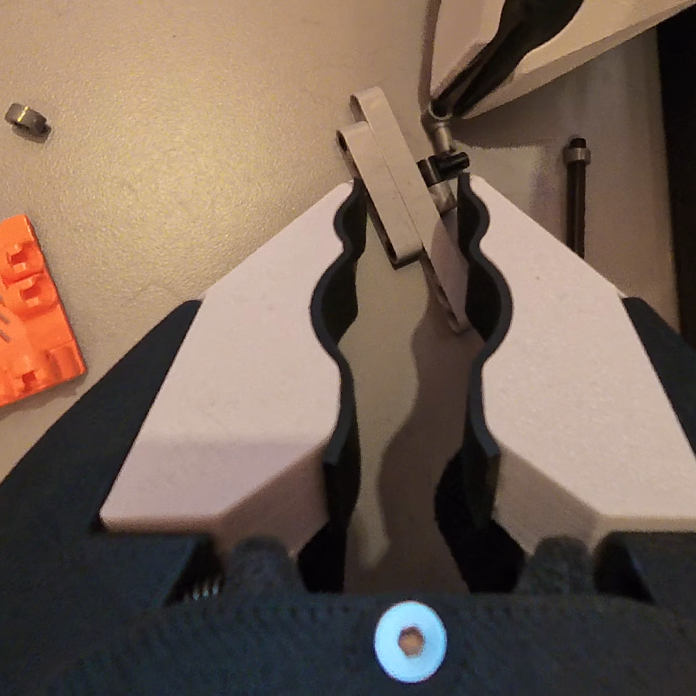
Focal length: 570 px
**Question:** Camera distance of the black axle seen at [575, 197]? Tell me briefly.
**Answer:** Roughly 0.162 m.

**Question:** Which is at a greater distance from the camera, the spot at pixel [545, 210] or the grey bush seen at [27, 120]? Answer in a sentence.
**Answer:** The spot at pixel [545, 210] is further away.

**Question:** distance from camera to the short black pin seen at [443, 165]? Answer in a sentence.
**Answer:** That's 0.151 m.

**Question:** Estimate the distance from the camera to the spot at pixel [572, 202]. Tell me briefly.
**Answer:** 0.162 m from the camera.

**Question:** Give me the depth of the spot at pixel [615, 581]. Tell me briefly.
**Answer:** About 0.065 m.

